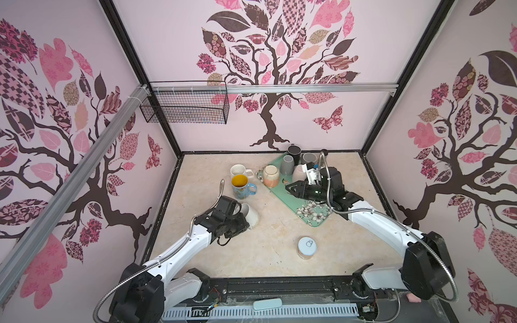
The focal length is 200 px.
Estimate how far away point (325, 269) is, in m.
0.81
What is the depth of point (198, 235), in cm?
54.2
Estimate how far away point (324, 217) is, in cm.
94.9
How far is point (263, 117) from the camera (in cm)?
110.5
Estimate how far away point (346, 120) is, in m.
1.14
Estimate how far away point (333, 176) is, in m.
0.62
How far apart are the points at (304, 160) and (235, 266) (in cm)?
60.9
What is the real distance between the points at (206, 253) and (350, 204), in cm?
63.4
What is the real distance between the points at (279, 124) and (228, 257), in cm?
75.5
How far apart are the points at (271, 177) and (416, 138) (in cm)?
67.7
